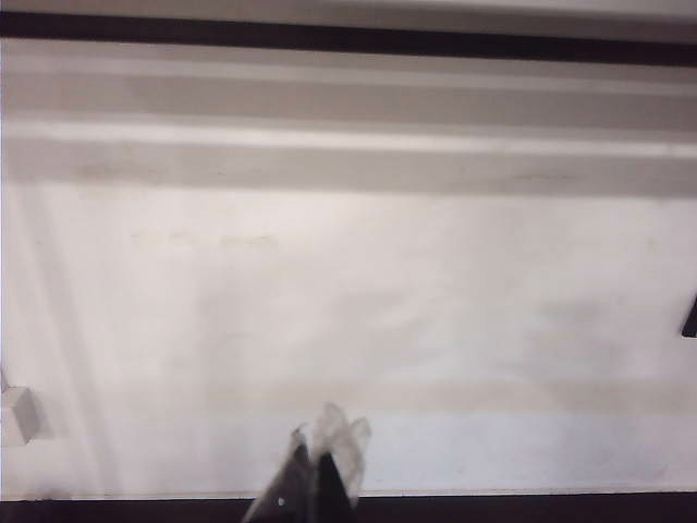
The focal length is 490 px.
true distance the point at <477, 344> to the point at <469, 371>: 1.4 inches
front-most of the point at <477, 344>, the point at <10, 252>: the point at <10, 252>
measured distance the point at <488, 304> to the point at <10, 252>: 18.0 inches
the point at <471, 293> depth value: 20.1 inches
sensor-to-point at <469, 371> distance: 21.7 inches
